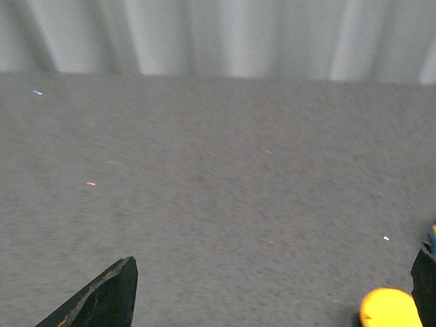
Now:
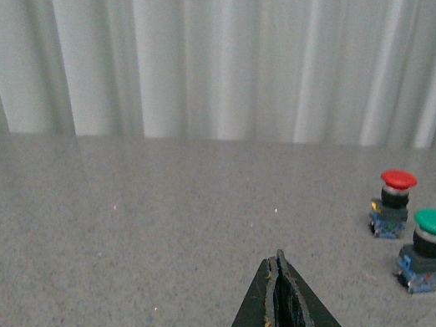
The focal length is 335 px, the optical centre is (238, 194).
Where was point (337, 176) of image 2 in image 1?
[384, 146]
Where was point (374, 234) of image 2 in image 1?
hidden
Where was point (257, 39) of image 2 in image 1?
out of view
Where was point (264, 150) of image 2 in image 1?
[291, 96]
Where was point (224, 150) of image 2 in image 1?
[240, 97]
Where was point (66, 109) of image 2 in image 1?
[42, 39]
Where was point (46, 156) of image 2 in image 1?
[24, 115]
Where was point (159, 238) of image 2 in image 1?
[154, 267]
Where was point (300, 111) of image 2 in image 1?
[342, 39]
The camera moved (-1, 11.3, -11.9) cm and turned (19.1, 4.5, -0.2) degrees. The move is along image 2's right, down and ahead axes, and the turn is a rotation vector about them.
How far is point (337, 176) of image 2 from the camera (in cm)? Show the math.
Match in image 1: (384, 146)
Lens distortion: small
Without the rotation = (384, 146) rotated by (-19.1, -4.5, 0.2) degrees = (355, 259)
Parallax in y = 259 - 176 = 83 px
Pixels from centre = 259 - 194 = 65 px
Depth = (focal length * move down - pixels from centre * move ahead) / parallax = (335 * 11.3 - 65 * (-11.9)) / 83 = (3785.5 - (-773.5)) / 83 = 4559 / 83 = 54.9 cm
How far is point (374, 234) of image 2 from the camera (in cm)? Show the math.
Match in image 1: hidden, so can't triangulate
Estimated depth: about 39.5 cm
